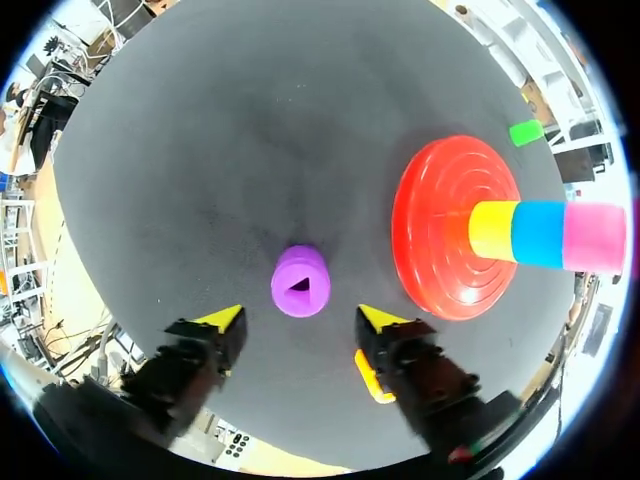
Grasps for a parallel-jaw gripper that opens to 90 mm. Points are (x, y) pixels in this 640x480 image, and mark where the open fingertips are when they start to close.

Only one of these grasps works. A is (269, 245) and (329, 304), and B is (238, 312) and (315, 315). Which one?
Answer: A

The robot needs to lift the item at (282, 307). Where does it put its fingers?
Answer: [[259, 273], [341, 276]]

